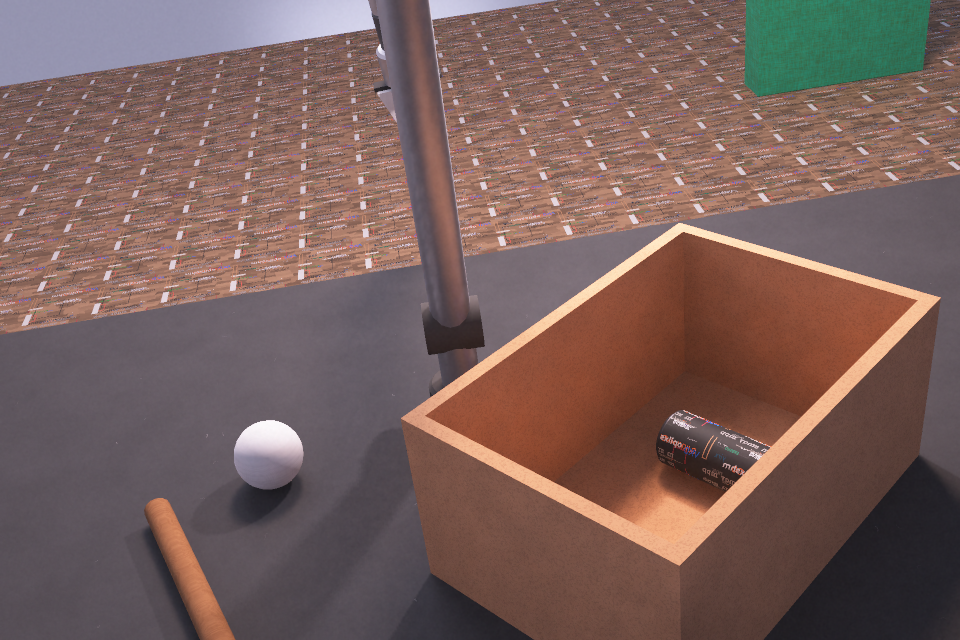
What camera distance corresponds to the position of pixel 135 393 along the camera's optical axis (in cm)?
120.5

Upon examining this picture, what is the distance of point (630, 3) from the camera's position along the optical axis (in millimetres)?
4987

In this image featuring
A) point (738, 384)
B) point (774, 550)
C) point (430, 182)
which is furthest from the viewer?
point (738, 384)

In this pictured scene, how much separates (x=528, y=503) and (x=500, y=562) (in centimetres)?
9.2

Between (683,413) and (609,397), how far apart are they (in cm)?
7.9

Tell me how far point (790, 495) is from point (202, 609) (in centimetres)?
48.3

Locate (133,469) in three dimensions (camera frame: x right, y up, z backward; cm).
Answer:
(-35.7, -15.4, -108.6)

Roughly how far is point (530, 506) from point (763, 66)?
335.0cm

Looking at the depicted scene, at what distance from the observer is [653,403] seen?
1.075 metres

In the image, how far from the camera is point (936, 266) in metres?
1.236

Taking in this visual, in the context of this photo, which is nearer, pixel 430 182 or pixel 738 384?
pixel 430 182

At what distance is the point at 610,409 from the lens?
40.44 inches

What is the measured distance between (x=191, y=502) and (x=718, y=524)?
1.831ft

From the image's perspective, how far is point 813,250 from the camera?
4.261 feet

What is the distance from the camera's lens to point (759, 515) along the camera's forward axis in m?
0.734

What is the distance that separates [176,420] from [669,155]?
2.630 meters

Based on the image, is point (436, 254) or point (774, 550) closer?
point (774, 550)

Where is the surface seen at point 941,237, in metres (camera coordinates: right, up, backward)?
(0.565, 0.101, -1.290)

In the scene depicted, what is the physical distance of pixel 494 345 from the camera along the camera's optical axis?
120.3cm

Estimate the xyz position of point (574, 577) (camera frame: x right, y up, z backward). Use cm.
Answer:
(6.8, -18.5, -75.6)

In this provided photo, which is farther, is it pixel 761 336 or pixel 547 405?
pixel 761 336

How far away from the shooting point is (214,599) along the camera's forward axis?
0.892 m

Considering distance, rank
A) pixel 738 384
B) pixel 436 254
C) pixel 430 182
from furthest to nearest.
pixel 738 384, pixel 436 254, pixel 430 182
